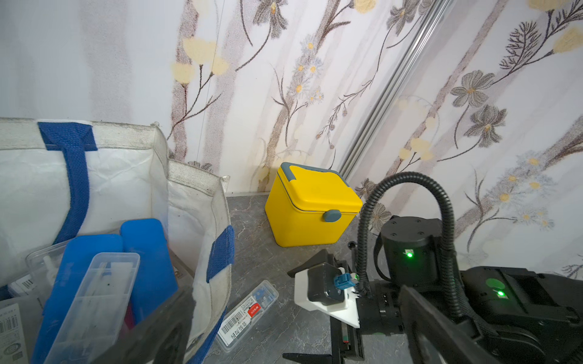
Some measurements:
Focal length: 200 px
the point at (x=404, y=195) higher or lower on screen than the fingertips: higher
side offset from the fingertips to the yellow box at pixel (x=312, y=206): 0.036 meters to the right
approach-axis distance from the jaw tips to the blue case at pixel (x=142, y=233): 0.164 meters
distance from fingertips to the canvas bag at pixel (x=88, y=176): 0.293 meters
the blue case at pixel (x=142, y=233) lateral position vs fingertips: 0.218 meters to the left
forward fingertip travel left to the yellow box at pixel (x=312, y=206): 0.312 meters
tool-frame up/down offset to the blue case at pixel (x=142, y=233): 0.105 meters down
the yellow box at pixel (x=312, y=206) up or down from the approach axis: down
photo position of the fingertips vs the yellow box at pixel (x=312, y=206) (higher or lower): lower
